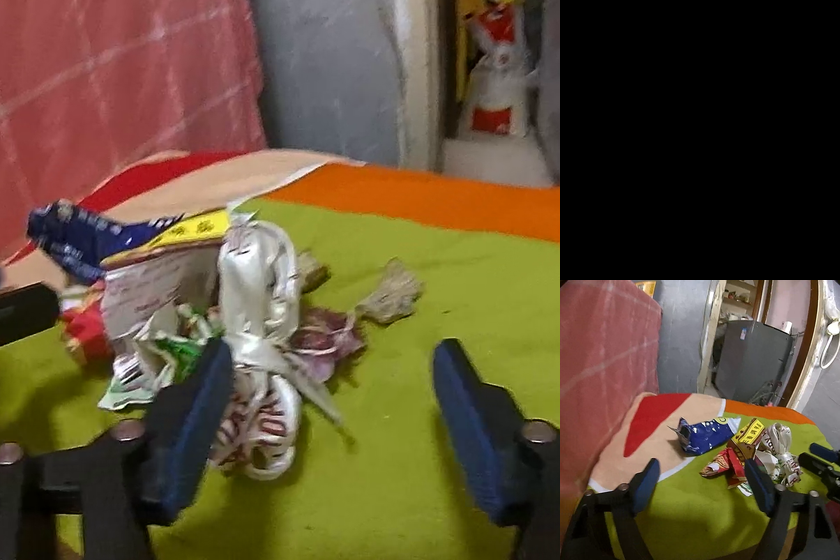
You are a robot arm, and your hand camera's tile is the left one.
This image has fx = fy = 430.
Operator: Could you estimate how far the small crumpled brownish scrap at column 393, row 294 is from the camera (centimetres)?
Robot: 19.0cm
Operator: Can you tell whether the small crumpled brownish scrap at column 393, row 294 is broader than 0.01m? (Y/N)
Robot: Y
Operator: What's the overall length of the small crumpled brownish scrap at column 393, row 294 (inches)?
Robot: 1.2in
